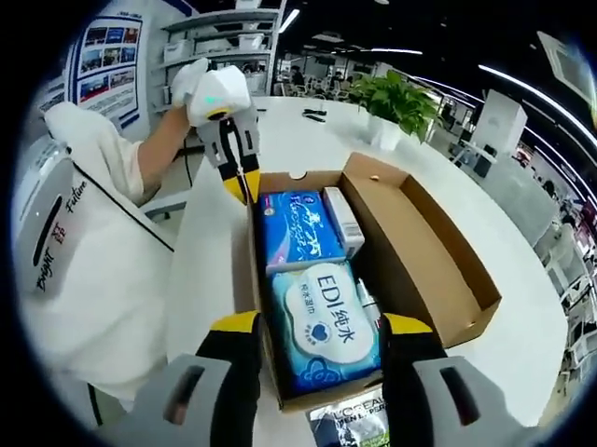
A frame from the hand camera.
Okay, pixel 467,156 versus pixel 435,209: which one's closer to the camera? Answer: Pixel 435,209
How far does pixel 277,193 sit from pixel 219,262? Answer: Around 139 mm
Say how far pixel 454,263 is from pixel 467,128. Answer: Around 5941 mm
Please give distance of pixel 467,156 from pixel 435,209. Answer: Around 4447 mm
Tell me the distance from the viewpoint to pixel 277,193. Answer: Around 302 mm
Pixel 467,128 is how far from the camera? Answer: Around 3661 mm
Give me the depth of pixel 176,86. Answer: Around 130 mm
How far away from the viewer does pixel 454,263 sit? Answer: Around 259 mm
